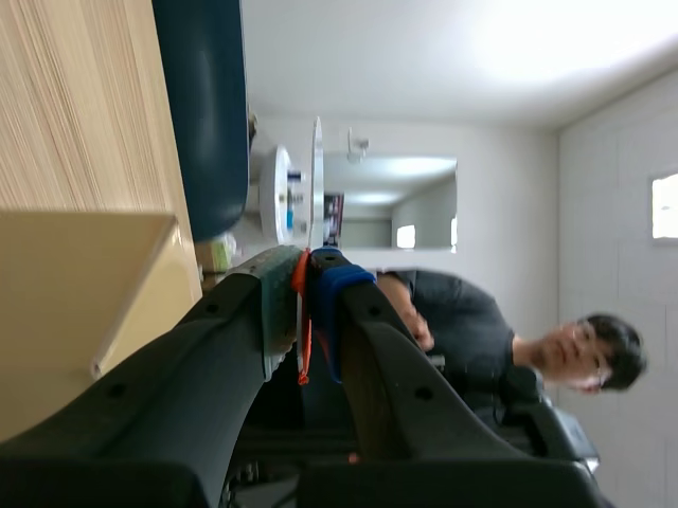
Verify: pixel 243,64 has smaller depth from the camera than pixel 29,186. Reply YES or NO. NO.
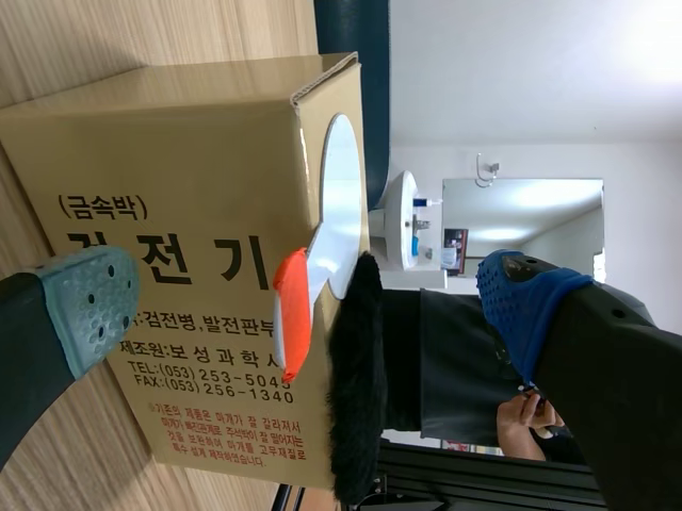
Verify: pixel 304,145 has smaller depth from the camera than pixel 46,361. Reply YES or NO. NO.
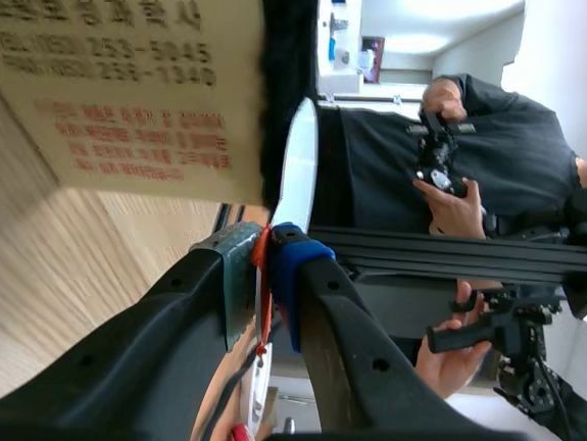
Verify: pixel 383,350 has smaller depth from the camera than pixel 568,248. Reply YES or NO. YES.
